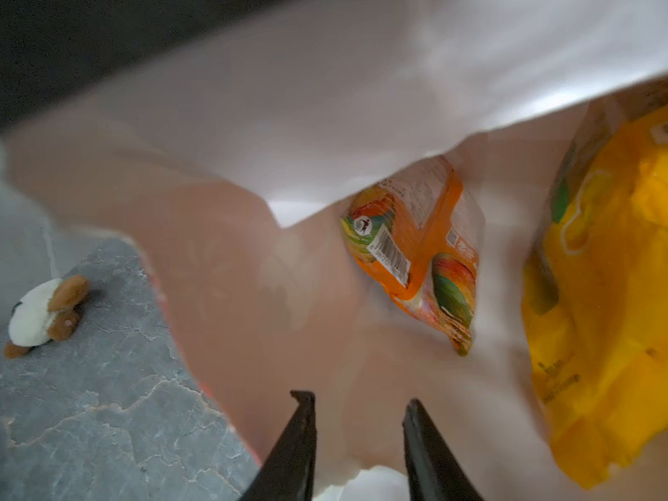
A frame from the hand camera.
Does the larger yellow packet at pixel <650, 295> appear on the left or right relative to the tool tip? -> right
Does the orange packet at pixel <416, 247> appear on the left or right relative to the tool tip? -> right
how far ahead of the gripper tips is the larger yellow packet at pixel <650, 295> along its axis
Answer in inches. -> 0.5
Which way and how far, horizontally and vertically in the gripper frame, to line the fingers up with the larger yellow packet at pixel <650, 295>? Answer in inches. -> right: 3.8, up: 1.3
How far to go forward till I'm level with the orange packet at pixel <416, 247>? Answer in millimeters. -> 108
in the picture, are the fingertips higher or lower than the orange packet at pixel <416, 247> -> lower
